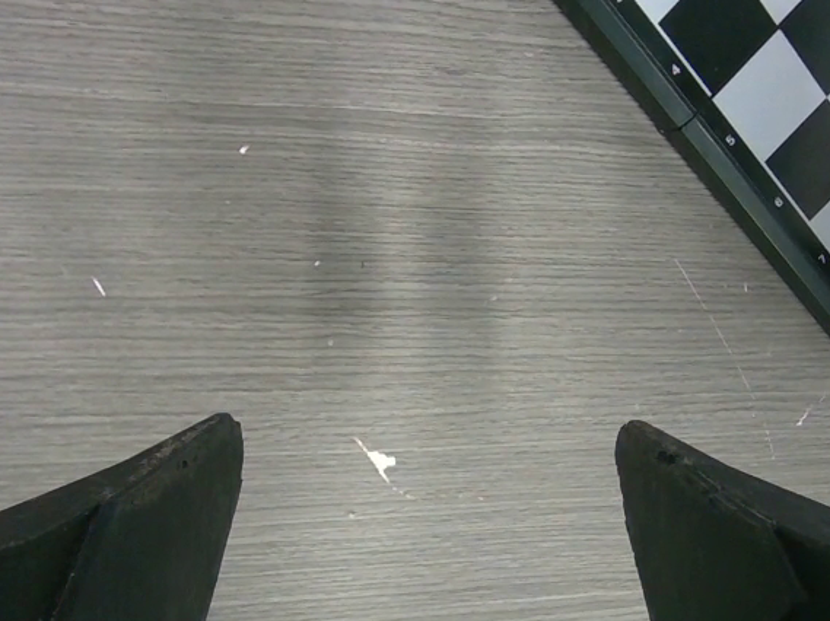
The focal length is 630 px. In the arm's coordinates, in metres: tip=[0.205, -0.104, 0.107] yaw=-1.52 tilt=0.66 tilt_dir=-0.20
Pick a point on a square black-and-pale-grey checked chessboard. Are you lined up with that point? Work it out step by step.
Square black-and-pale-grey checked chessboard: at (800, 94)
Going straight down, the gripper lands at: (382, 343)
Gap right in the picture: about 0.149 m
Gap up in the picture: about 0.092 m
Picture right, in the arm's axes = (cos(yaw), sin(yaw)) = (cos(-1.52), sin(-1.52)) = (0.051, -0.999)
Picture up, in the arm's axes = (-sin(yaw), cos(yaw)) = (0.999, 0.051)
Move = gap right * picture right + gap up * picture up = 0.149 * (0.051, -0.999) + 0.092 * (0.999, 0.051) = (0.100, -0.144) m
New position = tip + move = (0.205, -0.104) + (0.100, -0.144) = (0.305, -0.248) m
Length of the move = sqrt(0.100^2 + (-0.144)^2) = 0.175 m
Lined up (within 0.02 m)? 0.175 >= 0.02, so no
